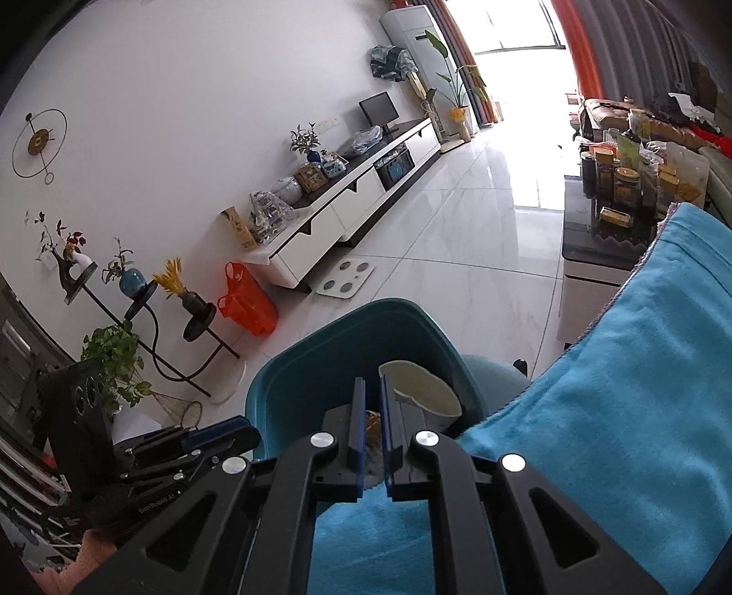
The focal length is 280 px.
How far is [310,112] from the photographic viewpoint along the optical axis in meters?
1.587

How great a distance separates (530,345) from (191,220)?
1702 millimetres

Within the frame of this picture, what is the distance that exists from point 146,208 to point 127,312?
0.563 meters

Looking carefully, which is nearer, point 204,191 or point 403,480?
point 403,480

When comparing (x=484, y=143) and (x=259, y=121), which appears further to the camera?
(x=484, y=143)

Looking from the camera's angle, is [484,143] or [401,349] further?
[484,143]

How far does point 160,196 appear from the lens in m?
1.089

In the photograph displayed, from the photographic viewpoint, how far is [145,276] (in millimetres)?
1132

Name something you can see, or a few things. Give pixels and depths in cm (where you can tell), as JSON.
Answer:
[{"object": "bin", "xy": [320, 366], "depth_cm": 29.6}, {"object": "blue cloth", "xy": [617, 412]}, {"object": "cup", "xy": [425, 393], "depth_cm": 25.2}]

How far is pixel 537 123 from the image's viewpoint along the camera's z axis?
2.194 m

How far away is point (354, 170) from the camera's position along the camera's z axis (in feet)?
5.208

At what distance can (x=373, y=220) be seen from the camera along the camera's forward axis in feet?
5.938

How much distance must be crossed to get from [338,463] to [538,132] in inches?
126.96

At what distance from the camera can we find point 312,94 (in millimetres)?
1547

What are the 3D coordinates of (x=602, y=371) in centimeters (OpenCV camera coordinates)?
(10.9, 2.5, 9.5)

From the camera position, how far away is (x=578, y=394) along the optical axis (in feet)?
0.315

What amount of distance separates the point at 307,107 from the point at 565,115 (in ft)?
9.545

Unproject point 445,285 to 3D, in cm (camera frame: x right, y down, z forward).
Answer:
(33.9, -13.9, 120.2)
